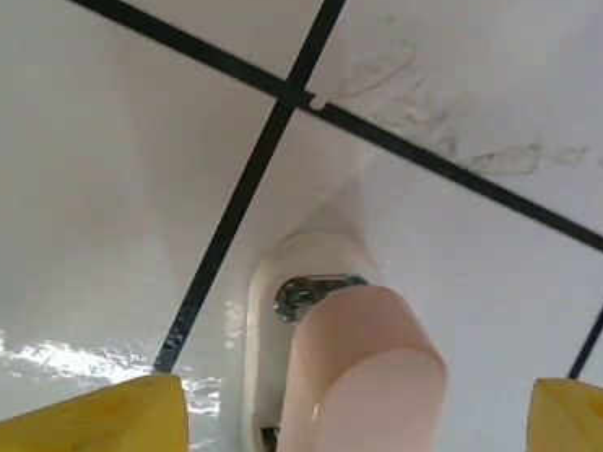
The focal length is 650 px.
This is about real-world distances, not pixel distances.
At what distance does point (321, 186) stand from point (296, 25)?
32 mm

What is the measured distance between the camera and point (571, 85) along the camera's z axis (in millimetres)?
138

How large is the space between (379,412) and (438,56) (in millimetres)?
71

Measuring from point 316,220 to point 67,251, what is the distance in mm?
47

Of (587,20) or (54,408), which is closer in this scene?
(54,408)

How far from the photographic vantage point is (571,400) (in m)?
0.081

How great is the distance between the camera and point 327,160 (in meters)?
0.128

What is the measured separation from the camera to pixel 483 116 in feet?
0.442

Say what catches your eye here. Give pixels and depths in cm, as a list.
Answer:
- pink stapler (348, 405): 9.5 cm

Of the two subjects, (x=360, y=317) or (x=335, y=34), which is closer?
(x=360, y=317)

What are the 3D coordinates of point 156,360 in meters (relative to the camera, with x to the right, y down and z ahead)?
(-0.028, 0.026, 0.132)

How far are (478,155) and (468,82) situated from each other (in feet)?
0.054

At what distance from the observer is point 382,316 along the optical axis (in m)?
0.100

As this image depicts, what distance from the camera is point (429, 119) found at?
0.431 ft

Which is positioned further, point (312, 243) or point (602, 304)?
point (602, 304)

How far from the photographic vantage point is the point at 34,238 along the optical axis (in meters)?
0.118

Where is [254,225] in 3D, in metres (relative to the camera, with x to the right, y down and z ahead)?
(-0.009, 0.000, 0.128)

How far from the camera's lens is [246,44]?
0.384 ft
